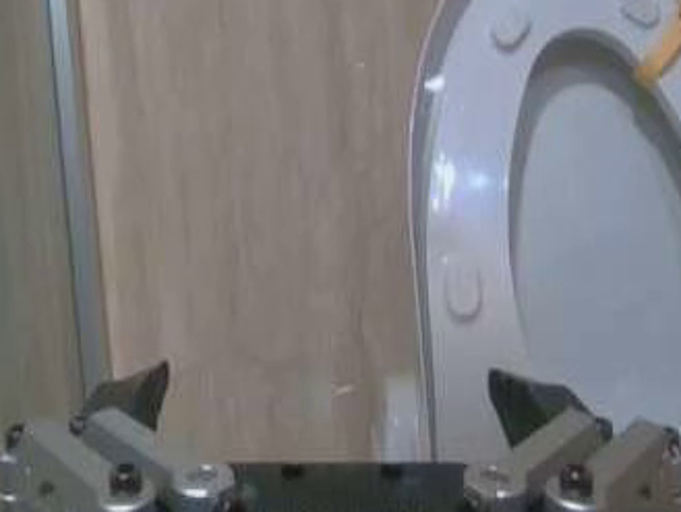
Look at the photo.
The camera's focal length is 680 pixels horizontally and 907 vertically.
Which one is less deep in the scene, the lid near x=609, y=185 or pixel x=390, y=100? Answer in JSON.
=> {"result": "lid near x=609, y=185"}
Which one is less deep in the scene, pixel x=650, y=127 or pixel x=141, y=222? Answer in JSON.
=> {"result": "pixel x=650, y=127"}
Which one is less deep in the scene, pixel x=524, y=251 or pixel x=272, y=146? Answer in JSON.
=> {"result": "pixel x=524, y=251"}
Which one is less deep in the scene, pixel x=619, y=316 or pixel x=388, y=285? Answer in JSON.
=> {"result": "pixel x=619, y=316"}
